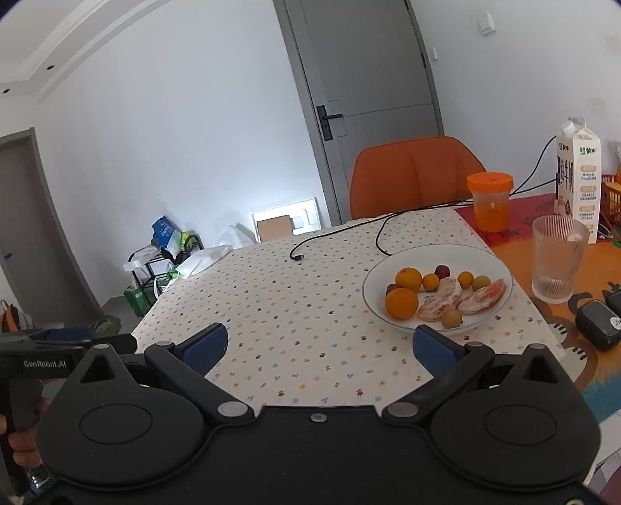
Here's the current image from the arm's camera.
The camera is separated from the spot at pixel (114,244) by 217.9 centimetres.
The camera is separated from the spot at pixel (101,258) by 224.5 centimetres.
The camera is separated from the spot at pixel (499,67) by 81.3 centimetres.
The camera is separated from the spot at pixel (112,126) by 172.9 centimetres.
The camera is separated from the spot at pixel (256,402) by 29.8 centimetres.
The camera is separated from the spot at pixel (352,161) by 182.3 centimetres.
